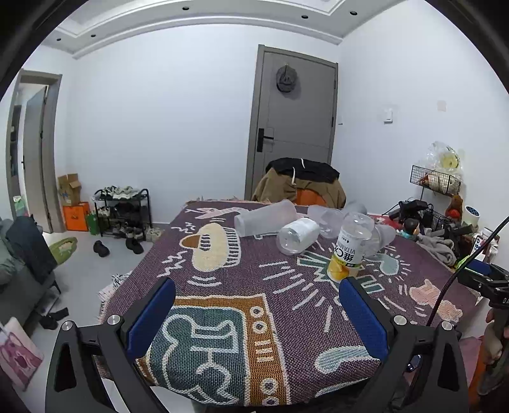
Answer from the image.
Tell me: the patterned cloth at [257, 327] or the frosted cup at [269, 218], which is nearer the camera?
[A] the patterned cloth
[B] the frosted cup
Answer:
A
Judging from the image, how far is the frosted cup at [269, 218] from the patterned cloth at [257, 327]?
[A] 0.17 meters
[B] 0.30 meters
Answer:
B
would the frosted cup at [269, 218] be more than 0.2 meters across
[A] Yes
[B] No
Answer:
B
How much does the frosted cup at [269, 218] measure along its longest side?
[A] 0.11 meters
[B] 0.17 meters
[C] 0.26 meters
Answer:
B
